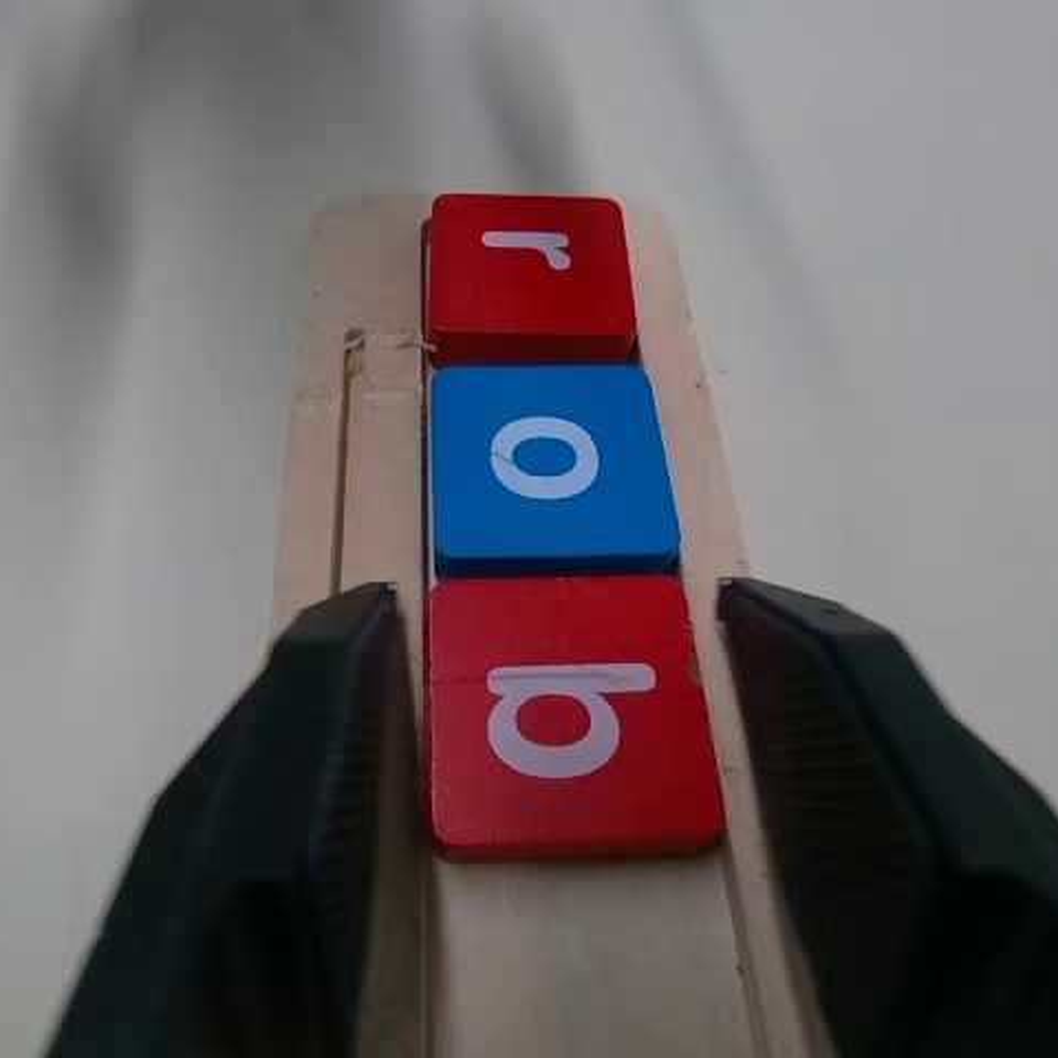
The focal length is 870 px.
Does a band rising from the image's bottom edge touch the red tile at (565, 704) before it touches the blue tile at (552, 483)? yes
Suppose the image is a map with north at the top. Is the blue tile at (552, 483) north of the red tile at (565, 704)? yes
